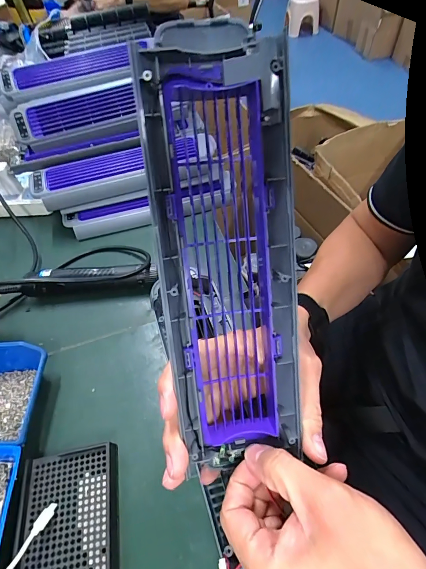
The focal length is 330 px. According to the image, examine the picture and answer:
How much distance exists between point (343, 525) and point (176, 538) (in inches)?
8.04

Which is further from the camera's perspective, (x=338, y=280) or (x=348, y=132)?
(x=348, y=132)

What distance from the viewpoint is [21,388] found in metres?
0.399

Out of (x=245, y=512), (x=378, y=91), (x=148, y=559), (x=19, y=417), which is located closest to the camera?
(x=245, y=512)

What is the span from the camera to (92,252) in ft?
1.777

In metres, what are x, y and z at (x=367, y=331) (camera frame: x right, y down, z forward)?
(0.246, 0.075, 0.521)

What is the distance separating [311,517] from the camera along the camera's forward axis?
18.6cm

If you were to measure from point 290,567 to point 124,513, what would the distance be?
0.214 meters

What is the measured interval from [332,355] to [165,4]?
52.79 inches

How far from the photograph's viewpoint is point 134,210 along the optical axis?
56.4 centimetres

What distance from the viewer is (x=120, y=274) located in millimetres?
473

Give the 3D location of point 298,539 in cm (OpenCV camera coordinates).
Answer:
(4.9, 14.4, 18.5)

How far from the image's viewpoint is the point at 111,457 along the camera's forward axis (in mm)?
352

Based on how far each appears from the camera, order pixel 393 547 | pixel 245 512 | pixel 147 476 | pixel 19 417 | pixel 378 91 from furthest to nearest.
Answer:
pixel 378 91 → pixel 19 417 → pixel 147 476 → pixel 245 512 → pixel 393 547

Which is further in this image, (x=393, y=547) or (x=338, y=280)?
(x=338, y=280)

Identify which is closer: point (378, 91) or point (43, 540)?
point (43, 540)

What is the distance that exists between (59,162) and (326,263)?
0.466 meters

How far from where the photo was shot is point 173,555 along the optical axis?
306 millimetres

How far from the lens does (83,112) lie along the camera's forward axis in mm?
553

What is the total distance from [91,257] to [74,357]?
18.1 centimetres

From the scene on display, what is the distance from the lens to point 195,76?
189 millimetres

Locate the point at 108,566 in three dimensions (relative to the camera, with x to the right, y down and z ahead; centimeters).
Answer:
(-9.5, 25.6, 29.7)

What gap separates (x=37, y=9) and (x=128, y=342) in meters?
1.240
